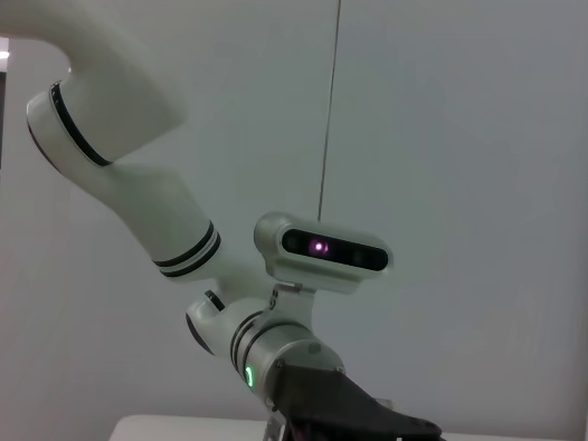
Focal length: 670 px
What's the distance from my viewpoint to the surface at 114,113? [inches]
The depth is 17.3 in.
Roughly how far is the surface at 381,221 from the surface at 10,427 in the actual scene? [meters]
0.499 m
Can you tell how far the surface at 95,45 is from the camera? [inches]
The surface at 95,45 sits about 16.6 in away.
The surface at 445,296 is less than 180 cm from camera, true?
yes
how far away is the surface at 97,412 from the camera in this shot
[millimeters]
It's about 806 mm away.
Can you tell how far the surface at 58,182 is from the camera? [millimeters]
I'd estimate 781 mm.
